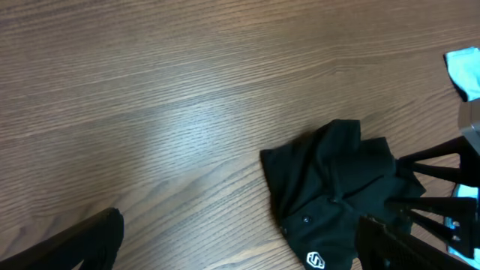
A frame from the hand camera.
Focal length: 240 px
1. Give the distance from the end effector fingertips to the black cloth located at (332, 179).
[A] 15.1 cm [B] 22.7 cm
[B] 22.7 cm
